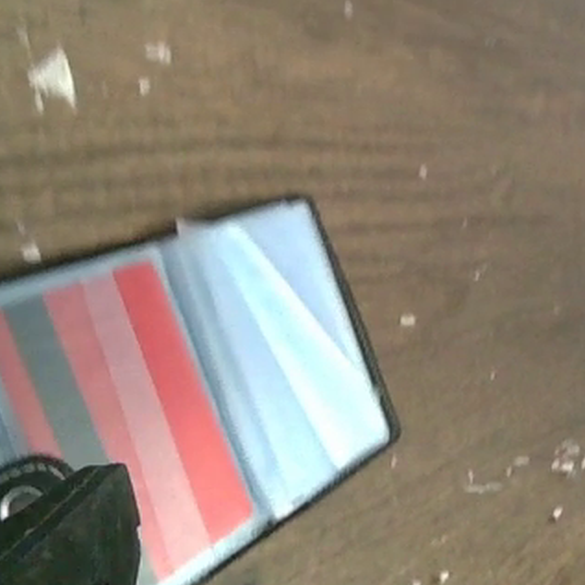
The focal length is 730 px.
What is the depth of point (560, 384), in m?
0.39
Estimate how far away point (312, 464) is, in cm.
24.6
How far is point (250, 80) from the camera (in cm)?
28.8
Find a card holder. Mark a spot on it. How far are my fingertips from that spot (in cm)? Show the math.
Where the fingertips would meet: at (390, 506), depth ~ 9.5 cm
Card holder: at (200, 357), depth ~ 22.5 cm
Ahead = object depth - fingertip depth = 22.5 - 9.5 = 13.0 cm
Right of the fingertips ~ -5.8 cm
Down from the fingertips ~ 0.1 cm
Distance = sqrt(ahead**2 + right**2 + down**2) = sqrt(13.0**2 + (-5.8)**2 + 0.1**2) = 14.2 cm
